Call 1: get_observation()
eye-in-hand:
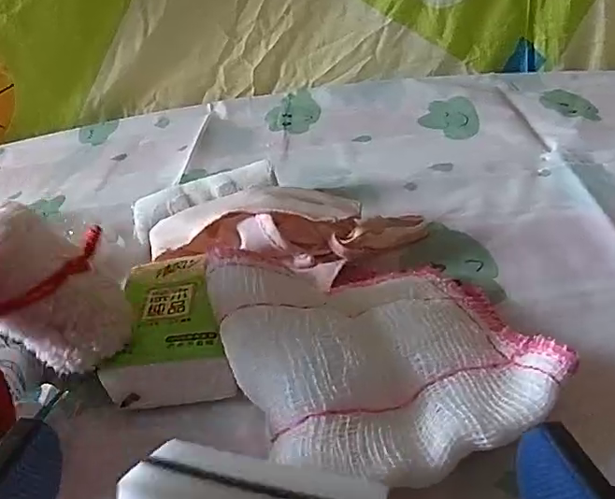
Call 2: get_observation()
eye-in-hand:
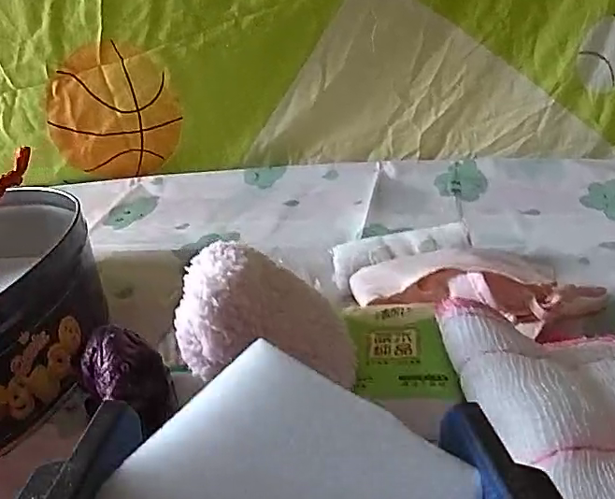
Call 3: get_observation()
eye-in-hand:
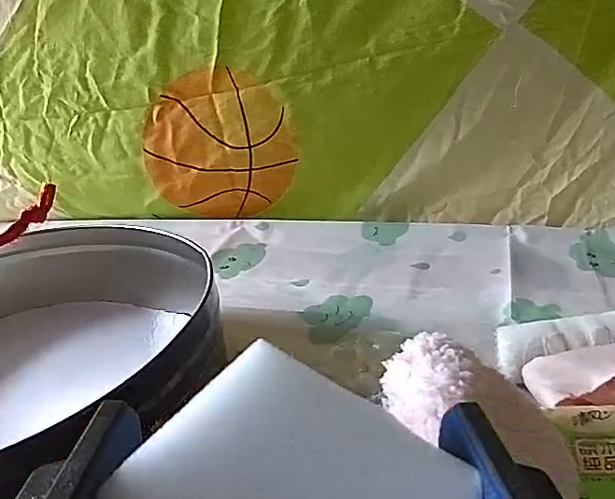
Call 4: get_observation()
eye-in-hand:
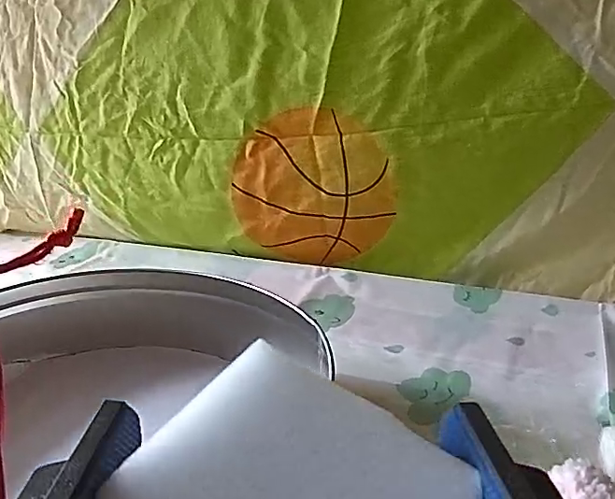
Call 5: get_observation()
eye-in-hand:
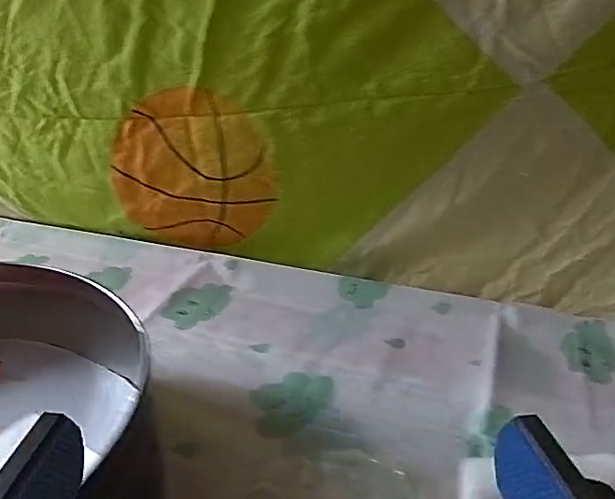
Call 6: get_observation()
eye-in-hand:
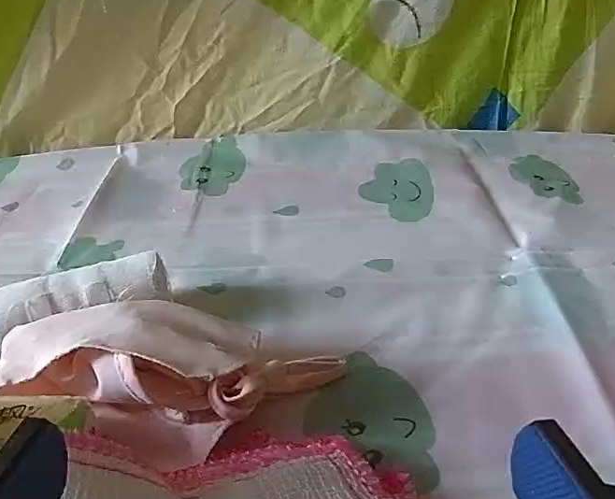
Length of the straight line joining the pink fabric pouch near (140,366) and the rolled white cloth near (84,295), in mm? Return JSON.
{"value_mm": 59}
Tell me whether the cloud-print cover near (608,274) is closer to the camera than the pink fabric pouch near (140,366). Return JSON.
{"value": false}
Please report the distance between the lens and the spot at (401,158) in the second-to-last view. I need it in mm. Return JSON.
{"value_mm": 403}
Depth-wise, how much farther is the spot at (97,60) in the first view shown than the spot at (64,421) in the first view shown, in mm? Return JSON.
{"value_mm": 254}
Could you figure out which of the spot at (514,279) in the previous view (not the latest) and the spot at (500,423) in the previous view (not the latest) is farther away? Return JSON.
{"value": "spot at (514,279) in the previous view (not the latest)"}
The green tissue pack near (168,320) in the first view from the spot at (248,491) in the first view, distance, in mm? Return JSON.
{"value_mm": 116}
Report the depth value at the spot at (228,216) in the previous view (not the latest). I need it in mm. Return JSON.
{"value_mm": 467}
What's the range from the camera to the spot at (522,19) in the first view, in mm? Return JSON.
{"value_mm": 443}
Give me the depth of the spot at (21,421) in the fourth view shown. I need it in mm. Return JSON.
{"value_mm": 308}
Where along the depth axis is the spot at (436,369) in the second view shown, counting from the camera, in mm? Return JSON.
{"value_mm": 218}
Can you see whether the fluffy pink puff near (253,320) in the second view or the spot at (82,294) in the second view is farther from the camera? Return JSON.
{"value": "spot at (82,294) in the second view"}
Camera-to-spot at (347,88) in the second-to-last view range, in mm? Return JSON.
{"value_mm": 381}
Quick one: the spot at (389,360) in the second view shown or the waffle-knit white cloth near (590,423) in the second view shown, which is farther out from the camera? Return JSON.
{"value": "spot at (389,360) in the second view shown"}
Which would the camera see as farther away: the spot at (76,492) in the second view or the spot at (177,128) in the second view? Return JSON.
{"value": "spot at (177,128) in the second view"}
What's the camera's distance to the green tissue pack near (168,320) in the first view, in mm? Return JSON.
{"value_mm": 213}
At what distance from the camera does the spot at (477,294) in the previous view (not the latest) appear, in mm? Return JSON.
{"value_mm": 446}
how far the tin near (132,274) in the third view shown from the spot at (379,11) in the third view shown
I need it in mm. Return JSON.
{"value_mm": 266}
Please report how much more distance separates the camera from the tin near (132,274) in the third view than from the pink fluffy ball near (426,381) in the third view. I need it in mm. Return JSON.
{"value_mm": 208}
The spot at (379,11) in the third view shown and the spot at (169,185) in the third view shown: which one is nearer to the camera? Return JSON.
{"value": "spot at (379,11) in the third view shown"}
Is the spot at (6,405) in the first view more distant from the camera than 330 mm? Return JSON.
{"value": false}
